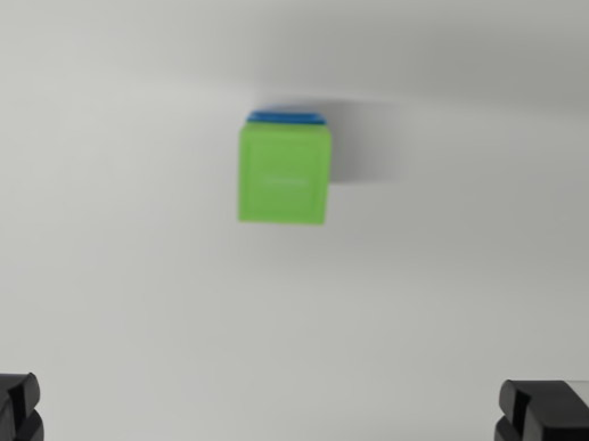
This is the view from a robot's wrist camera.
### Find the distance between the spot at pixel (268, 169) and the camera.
342 millimeters, roughly.

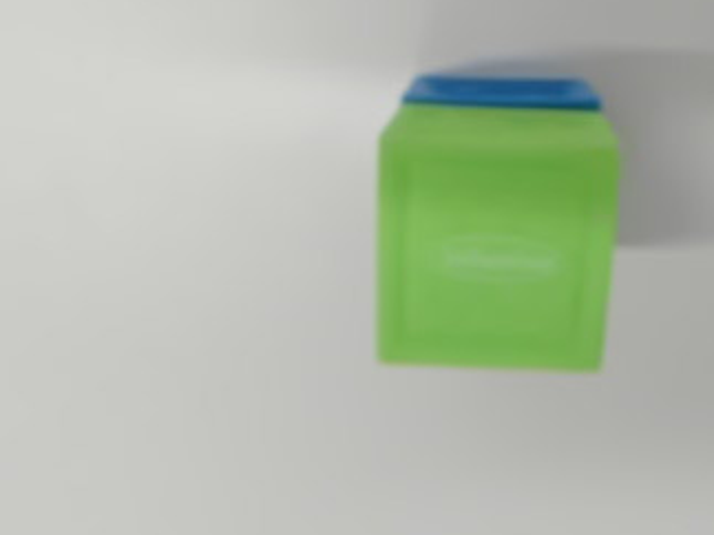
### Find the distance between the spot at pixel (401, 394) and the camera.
377 millimeters, roughly.

